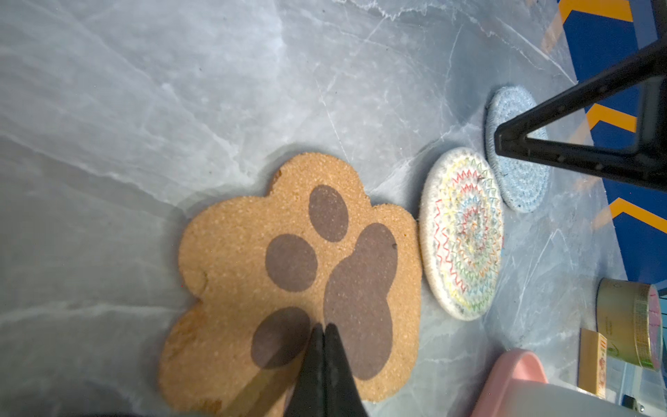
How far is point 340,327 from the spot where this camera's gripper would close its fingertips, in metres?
0.013

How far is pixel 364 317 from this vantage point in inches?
4.41

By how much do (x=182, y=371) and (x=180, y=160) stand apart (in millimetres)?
65

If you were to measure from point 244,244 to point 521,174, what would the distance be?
0.240m

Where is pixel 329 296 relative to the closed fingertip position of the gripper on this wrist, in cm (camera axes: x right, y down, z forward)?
(0.3, -1.3, 0.9)

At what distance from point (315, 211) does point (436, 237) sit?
7.7cm

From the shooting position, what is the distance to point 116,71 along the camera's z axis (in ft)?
0.251

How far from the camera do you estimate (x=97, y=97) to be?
0.242 ft

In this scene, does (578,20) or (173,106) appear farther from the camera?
(578,20)

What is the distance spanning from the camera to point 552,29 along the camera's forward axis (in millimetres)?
290

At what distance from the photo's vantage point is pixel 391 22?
0.472 ft

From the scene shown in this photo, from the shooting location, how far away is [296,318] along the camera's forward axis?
3.73 inches

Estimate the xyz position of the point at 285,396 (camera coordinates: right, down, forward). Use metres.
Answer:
(-0.015, 0.069, 0.090)

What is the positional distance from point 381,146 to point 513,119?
0.276ft

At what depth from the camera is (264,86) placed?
101mm

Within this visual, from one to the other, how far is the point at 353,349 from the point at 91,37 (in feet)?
0.479

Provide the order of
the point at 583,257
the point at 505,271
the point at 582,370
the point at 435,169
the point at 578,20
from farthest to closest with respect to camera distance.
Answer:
the point at 578,20
the point at 583,257
the point at 582,370
the point at 505,271
the point at 435,169

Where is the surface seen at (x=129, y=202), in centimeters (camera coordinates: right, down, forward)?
(-6.4, 0.0, 7.6)

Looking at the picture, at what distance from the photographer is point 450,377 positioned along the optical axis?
0.495ft

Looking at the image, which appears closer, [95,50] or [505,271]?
[95,50]

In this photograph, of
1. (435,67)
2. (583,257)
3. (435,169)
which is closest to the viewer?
(435,169)

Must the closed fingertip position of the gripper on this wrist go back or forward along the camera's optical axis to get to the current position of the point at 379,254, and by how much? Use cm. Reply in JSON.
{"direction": "forward", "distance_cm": 2.5}

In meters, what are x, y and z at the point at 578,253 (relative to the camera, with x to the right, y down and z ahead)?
(0.311, 0.056, 0.286)

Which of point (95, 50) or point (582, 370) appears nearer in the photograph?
point (95, 50)

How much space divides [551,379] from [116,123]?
1.215ft

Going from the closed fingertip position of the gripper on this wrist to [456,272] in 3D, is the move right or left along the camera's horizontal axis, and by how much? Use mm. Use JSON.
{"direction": "right", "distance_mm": 81}

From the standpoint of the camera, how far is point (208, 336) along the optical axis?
7.9 cm
